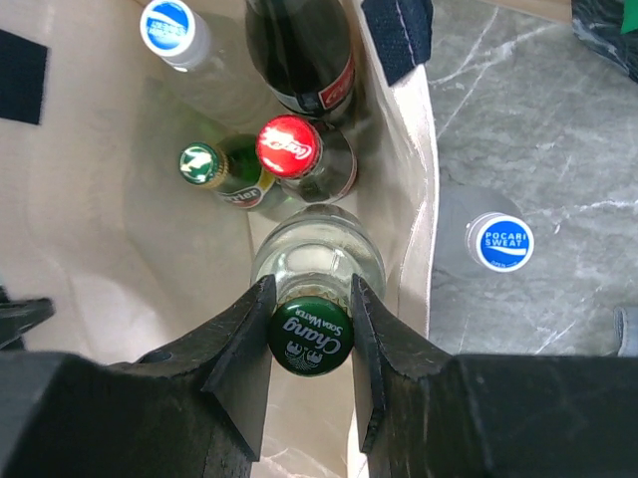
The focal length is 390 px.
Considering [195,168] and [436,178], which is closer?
[436,178]

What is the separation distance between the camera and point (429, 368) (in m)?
0.033

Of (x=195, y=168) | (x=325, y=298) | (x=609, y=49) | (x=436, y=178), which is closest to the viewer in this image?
(x=325, y=298)

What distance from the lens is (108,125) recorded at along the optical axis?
0.793 feet

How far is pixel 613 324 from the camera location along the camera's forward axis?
1.321ft

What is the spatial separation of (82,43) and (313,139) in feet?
0.466

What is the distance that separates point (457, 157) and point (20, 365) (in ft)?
1.338

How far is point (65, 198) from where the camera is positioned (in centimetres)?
22.6

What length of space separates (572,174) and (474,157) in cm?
10.0

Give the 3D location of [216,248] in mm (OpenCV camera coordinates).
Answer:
(-105, 11, 376)

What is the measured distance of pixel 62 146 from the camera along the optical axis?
213mm

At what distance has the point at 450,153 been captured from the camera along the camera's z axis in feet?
1.305

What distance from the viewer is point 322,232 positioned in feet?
0.550

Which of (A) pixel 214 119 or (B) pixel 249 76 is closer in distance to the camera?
(B) pixel 249 76

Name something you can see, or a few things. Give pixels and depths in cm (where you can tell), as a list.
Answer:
- Pocari Sweat bottle (498, 241): 20.1 cm
- beverage (316, 261): 15.4 cm
- red-capped cola bottle (286, 144): 16.6 cm
- blue-capped clear bottle (167, 26)

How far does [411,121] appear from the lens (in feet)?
0.539

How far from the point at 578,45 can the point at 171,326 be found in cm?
44.4

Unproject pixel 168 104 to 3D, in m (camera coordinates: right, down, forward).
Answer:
(-0.117, -0.099, 0.289)
